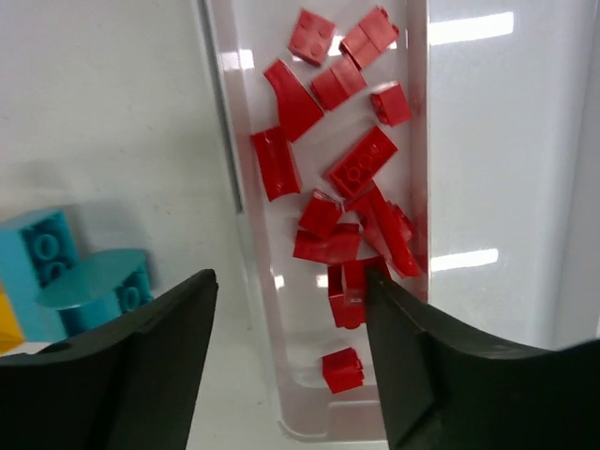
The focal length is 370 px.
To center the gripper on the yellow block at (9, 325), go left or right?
left
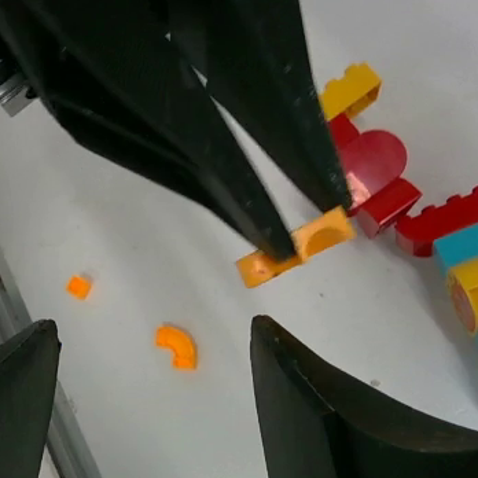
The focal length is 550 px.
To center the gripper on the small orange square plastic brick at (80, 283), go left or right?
left
